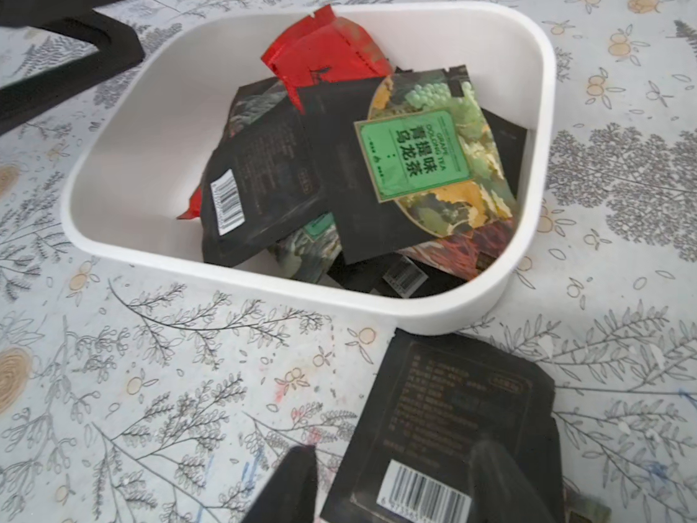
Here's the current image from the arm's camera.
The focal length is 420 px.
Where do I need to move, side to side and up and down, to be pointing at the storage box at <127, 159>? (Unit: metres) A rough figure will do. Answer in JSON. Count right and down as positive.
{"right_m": -0.16, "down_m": -0.01}
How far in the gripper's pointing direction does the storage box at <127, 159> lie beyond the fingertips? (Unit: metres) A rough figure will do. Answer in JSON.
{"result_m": 0.18}
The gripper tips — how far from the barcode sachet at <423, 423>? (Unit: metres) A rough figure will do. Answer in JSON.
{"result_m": 0.09}
